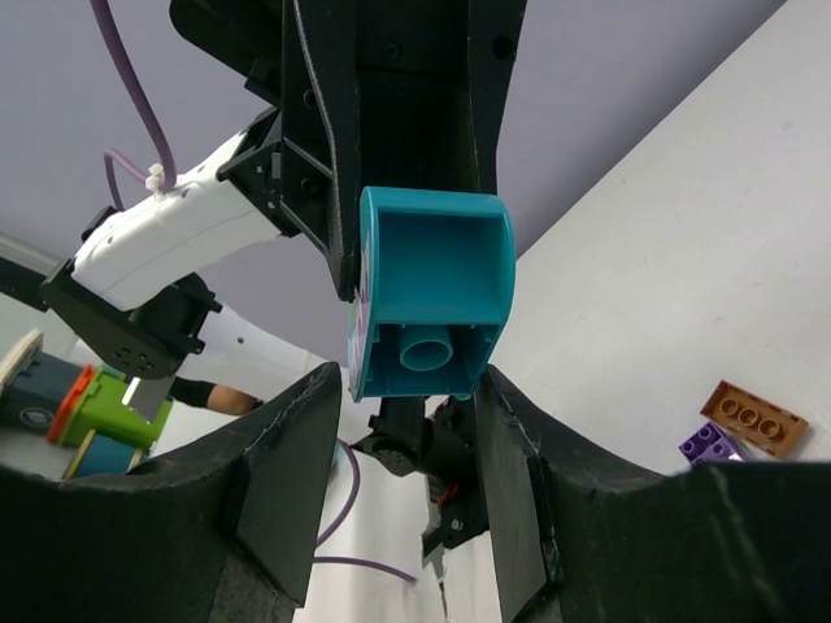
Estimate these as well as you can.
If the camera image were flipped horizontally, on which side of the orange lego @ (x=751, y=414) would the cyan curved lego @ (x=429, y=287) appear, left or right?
right
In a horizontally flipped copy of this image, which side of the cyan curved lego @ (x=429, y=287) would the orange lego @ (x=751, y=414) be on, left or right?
left
